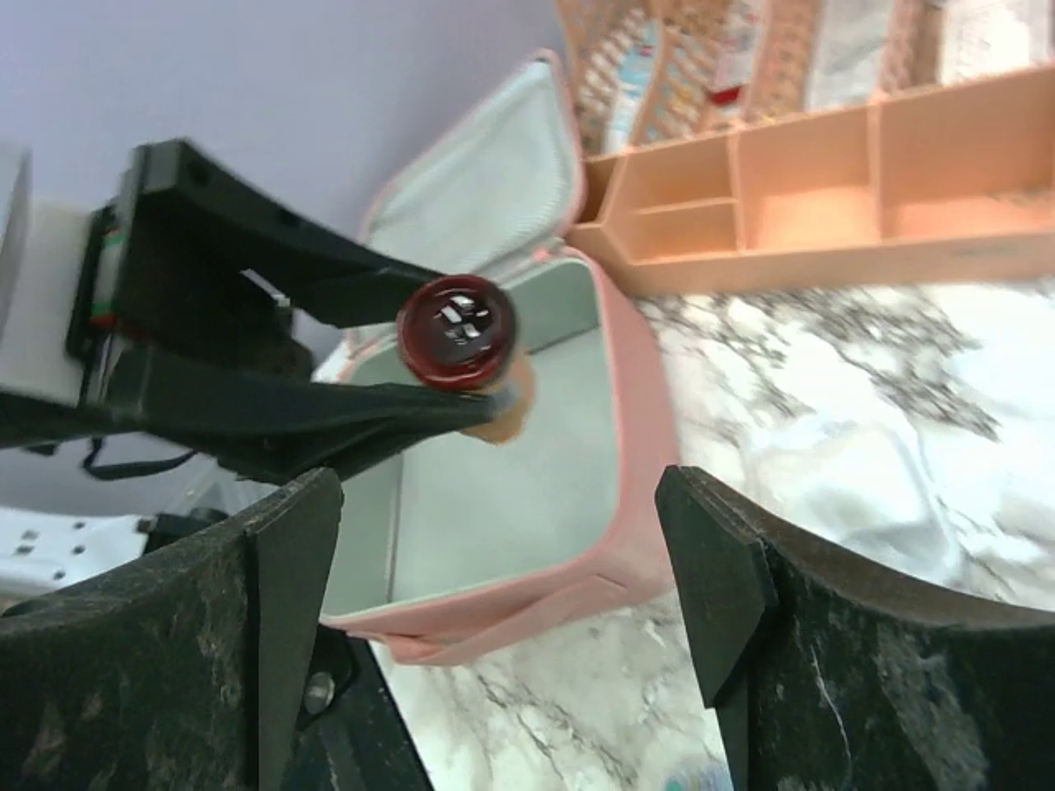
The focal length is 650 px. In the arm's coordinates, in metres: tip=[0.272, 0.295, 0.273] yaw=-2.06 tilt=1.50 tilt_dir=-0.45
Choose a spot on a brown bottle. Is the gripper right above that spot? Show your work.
Brown bottle: at (455, 328)
Going straight down, the gripper lands at: (788, 676)
Offset right in the picture ≈ -0.039 m
Offset up in the picture ≈ 0.084 m
Picture right, in the arm's axes = (cos(yaw), sin(yaw)) = (cos(-2.06), sin(-2.06)) = (-0.470, -0.883)
Picture up, in the arm's axes = (-sin(yaw), cos(yaw)) = (0.883, -0.470)
Move = offset right * picture right + offset up * picture up = -0.039 * (-0.470, -0.883) + 0.084 * (0.883, -0.470) = (0.093, -0.005) m
Goal = tip + move = (0.272, 0.295) + (0.093, -0.005) = (0.365, 0.290) m
Distance to move = sqrt(0.093^2 + (-0.005)^2) = 0.093 m
Lined up (within 0.02 m)? 0.093 >= 0.02, so no
